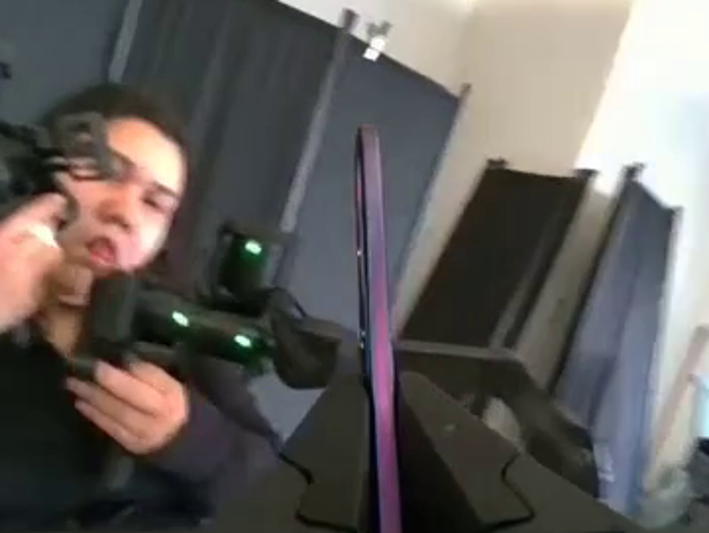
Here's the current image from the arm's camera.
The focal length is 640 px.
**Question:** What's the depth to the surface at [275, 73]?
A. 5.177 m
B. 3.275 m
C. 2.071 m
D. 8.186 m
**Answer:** C.

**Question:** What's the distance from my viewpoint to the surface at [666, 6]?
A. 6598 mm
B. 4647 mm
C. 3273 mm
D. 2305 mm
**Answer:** C.

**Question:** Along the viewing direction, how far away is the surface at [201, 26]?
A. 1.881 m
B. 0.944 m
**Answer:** A.

